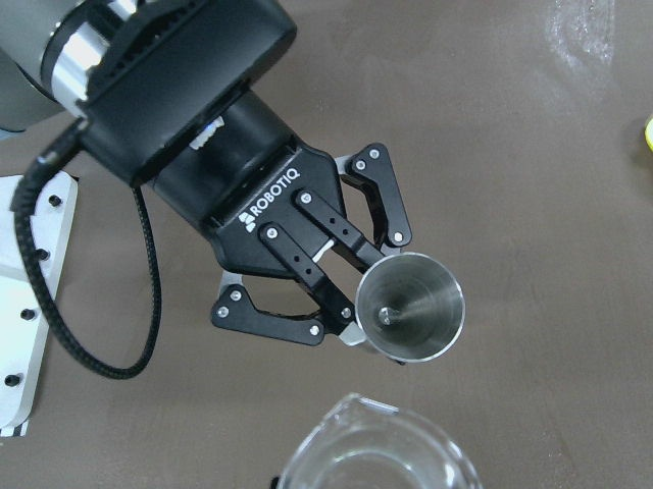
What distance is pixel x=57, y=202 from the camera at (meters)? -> approx. 0.494 m
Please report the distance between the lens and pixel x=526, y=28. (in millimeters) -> approx. 507 mm
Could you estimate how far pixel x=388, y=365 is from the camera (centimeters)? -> approx. 39.4 cm
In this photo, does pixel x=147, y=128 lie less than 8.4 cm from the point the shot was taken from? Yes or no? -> no
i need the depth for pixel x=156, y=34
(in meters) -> approx. 0.163 m
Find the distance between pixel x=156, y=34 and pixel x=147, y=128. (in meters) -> approx. 0.033 m
